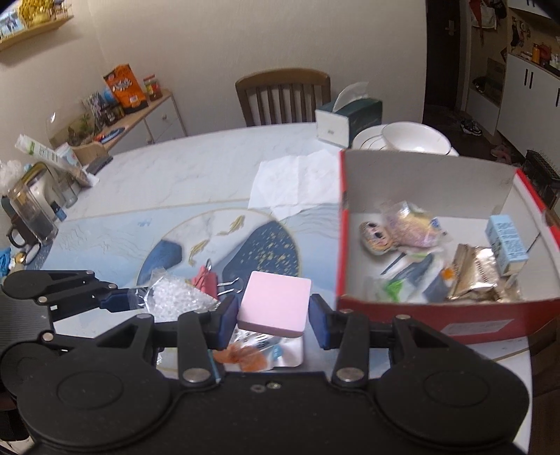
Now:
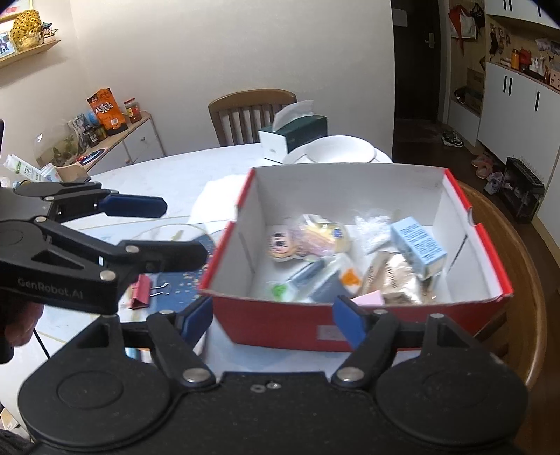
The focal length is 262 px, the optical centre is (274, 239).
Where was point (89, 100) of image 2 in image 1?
[106, 78]
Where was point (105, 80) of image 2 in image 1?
[122, 57]
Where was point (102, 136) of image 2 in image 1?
[119, 115]
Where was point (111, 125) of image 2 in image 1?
[130, 103]
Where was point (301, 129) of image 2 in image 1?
[360, 111]
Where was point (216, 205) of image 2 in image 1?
[279, 188]
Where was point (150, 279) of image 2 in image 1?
[215, 274]
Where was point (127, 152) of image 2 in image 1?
[148, 131]
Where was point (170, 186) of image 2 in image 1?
[216, 166]
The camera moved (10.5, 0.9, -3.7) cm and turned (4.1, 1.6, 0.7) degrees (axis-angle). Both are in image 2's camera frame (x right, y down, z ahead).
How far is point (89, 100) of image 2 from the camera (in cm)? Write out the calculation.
In image 1: (106, 78)
Lens distortion: too large to triangulate
Estimated depth ~ 94.7 cm
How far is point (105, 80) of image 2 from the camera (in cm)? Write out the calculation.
In image 1: (122, 57)
Lens distortion: too large to triangulate
Estimated depth ~ 103.8 cm
